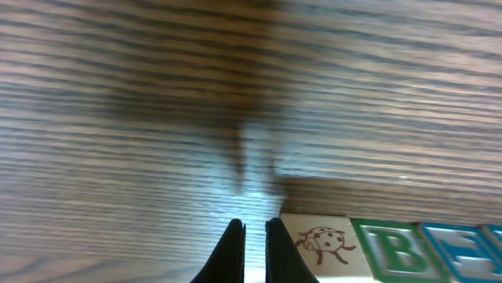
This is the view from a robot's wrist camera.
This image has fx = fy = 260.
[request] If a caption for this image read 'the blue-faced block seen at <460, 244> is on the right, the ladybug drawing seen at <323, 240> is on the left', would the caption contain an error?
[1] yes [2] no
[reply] [2]
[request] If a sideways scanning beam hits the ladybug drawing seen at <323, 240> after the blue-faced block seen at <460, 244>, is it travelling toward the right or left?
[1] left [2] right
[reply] [1]
